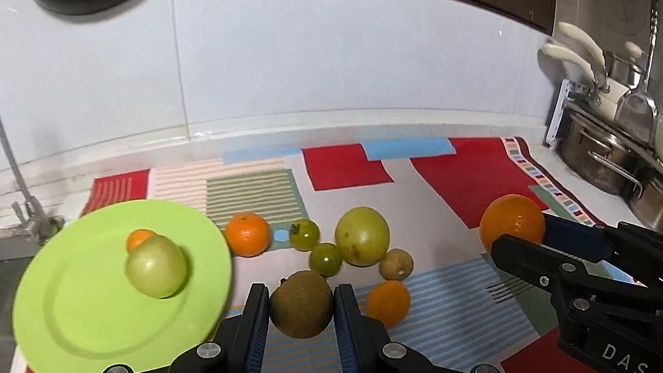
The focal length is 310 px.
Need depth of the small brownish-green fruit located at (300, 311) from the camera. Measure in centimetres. 10.9 centimetres
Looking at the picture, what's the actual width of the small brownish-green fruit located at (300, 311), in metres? 0.026 metres
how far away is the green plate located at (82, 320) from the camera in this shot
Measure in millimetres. 203 millimetres
